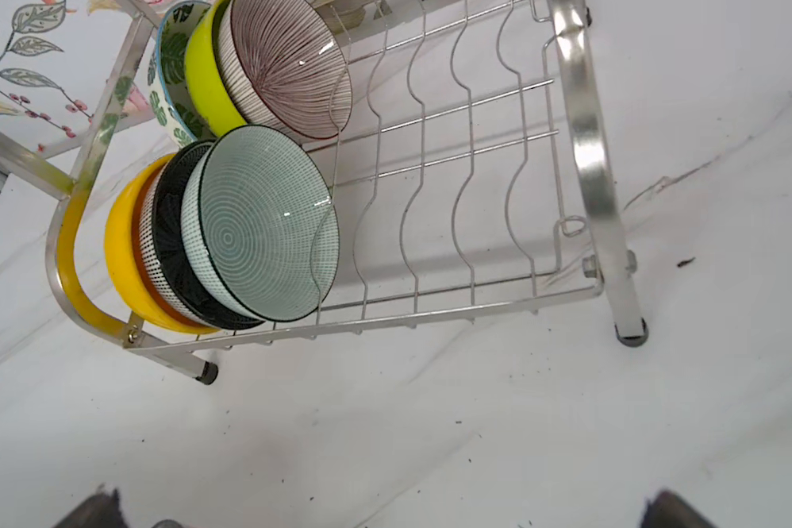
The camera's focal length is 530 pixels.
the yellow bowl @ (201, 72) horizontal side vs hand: left
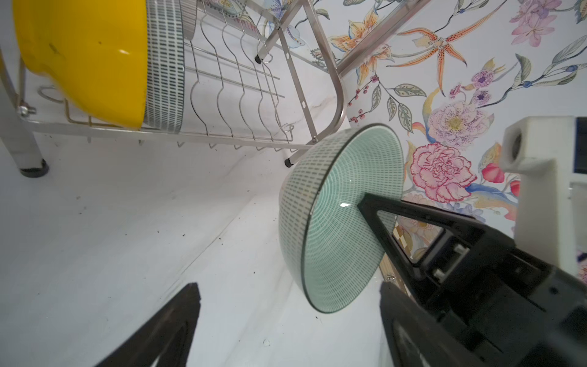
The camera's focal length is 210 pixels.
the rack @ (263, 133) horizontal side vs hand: left
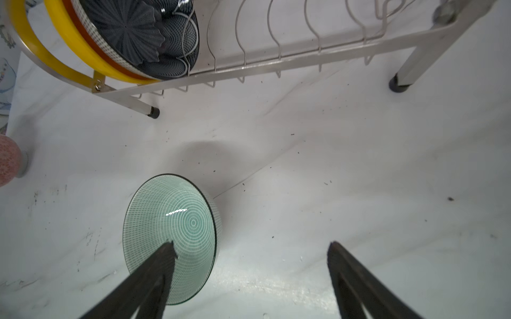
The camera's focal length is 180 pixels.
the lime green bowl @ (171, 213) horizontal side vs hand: left
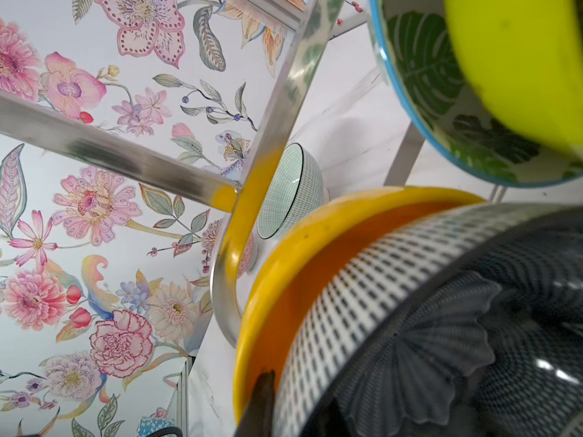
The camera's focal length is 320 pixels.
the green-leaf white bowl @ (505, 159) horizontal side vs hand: right
